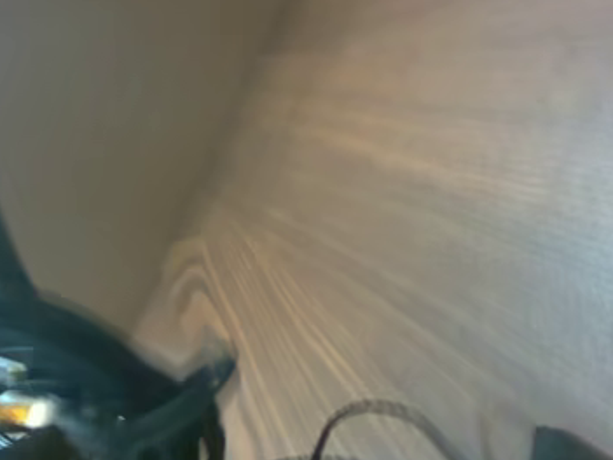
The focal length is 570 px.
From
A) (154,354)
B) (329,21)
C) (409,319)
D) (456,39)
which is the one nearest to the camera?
(409,319)

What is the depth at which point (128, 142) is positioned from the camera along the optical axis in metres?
0.829

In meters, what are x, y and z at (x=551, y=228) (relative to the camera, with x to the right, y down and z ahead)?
(0.121, -0.001, 0.280)

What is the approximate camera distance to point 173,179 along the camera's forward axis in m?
0.869

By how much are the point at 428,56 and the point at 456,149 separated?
0.107m

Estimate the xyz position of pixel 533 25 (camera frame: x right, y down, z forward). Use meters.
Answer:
(0.138, -0.124, 0.347)

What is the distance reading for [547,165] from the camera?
296 millimetres

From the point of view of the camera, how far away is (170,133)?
847 mm

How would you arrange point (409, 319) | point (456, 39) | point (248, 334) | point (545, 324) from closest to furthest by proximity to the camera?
point (545, 324)
point (409, 319)
point (456, 39)
point (248, 334)

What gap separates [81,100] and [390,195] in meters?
0.551

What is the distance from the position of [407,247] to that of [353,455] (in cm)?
13.6

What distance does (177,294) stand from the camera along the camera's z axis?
78.6 centimetres

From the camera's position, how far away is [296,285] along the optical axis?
0.489m

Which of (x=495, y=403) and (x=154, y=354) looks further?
(x=154, y=354)

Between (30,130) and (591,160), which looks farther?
(30,130)

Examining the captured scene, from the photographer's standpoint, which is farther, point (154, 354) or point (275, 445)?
point (154, 354)

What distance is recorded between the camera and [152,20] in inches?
31.31

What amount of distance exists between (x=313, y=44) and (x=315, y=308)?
1.167ft

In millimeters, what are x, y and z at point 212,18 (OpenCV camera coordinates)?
(-136, -305, 825)

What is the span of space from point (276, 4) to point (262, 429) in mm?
639

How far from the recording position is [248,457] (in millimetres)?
450

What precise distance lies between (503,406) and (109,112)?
705 mm

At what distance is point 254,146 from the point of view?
72.9 cm
